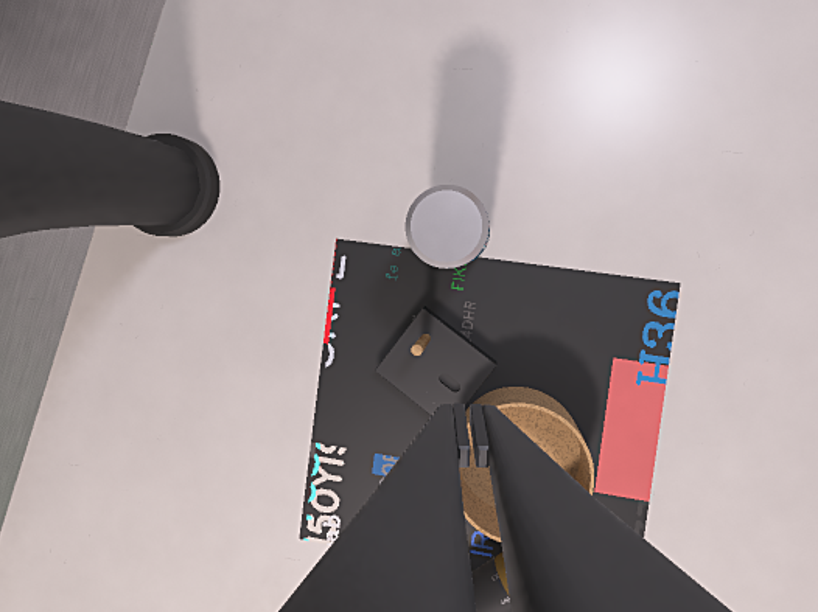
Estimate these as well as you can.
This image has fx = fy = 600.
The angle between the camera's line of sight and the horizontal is 81 degrees.
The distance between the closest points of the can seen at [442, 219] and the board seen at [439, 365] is 1.7 in.
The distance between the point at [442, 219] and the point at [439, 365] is 6.5 in.
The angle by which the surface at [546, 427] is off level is 0 degrees.
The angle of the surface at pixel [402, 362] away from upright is 90 degrees.
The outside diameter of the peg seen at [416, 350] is 0.3 in.
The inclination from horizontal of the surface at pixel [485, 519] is 89 degrees.
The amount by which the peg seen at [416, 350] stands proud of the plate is 2.3 in.
